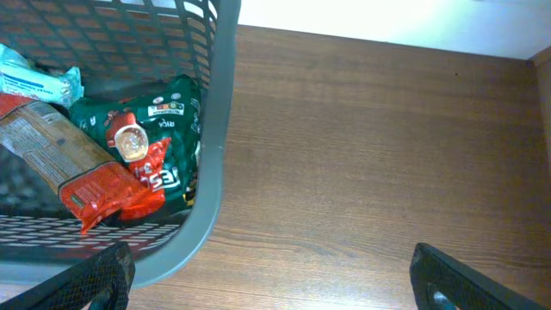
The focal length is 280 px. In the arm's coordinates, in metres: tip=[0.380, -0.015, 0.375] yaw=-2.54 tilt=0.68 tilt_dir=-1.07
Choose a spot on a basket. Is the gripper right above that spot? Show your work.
Basket: pixel (134, 42)
Going straight down, the gripper lands at: (255, 232)
Error right in the picture ≈ -0.172 m
Error up in the picture ≈ 0.253 m
Picture right, in the arm's axes = (cos(yaw), sin(yaw)) = (cos(-2.54), sin(-2.54)) = (-0.824, -0.566)
Picture up, in the arm's axes = (-sin(yaw), cos(yaw)) = (0.566, -0.824)
Move = error right * picture right + error up * picture up = -0.172 * (-0.824, -0.566) + 0.253 * (0.566, -0.824) = (0.285, -0.111) m
Goal = tip + move = (0.380, -0.015) + (0.285, -0.111) = (0.665, -0.126) m
Distance to move = sqrt(0.285^2 + (-0.111)^2) = 0.306 m
Lined up (within 0.02 m)? 0.306 >= 0.02, so no
